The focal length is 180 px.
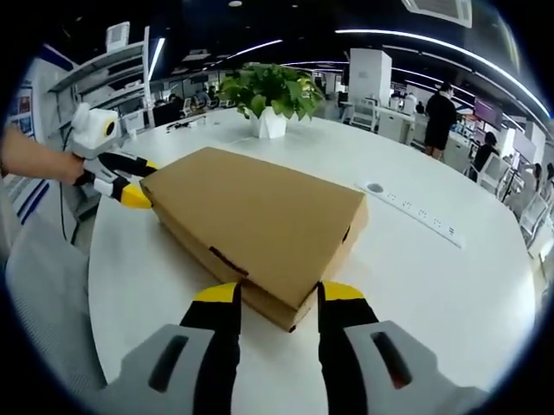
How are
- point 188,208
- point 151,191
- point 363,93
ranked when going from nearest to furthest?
point 188,208 → point 151,191 → point 363,93

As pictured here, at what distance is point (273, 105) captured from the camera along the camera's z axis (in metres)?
0.516

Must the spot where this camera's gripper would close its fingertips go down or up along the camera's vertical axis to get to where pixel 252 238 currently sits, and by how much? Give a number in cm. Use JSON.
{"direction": "up", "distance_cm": 2.9}

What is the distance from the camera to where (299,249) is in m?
0.130

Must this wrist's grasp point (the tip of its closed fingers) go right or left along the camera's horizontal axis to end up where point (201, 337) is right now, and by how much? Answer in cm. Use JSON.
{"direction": "left", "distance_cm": 4.1}

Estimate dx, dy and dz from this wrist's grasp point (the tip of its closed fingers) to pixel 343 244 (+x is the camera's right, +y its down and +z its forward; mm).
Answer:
(43, -22, 14)

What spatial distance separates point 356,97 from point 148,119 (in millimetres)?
5180

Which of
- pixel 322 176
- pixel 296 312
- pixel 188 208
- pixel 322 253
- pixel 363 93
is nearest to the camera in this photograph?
pixel 296 312

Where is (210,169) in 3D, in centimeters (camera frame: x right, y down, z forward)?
(-9.1, -4.7, 23.6)

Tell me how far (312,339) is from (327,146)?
0.586 m

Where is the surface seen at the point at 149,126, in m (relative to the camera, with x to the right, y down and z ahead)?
(-1.522, -0.925, 1.632)

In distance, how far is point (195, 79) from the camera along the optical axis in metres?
4.869

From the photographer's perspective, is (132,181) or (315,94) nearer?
(132,181)

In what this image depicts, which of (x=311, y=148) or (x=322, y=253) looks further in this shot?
(x=311, y=148)

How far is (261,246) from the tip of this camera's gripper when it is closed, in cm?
3.3

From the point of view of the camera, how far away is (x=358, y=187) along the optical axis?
38.1cm

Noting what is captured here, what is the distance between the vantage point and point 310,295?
0.338 feet

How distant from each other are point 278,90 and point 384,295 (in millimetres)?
614

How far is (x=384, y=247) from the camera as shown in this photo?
0.791 feet

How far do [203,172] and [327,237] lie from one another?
18.0 cm

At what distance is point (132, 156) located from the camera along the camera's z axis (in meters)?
0.236

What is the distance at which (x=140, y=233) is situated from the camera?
0.865ft

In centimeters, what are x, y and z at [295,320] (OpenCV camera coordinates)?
(1.3, 8.5, 11.4)

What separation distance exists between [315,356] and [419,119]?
3.129 metres

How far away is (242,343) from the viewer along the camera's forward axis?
144mm

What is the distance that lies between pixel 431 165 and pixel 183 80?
23.265 feet

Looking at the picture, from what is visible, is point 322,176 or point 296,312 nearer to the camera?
point 296,312
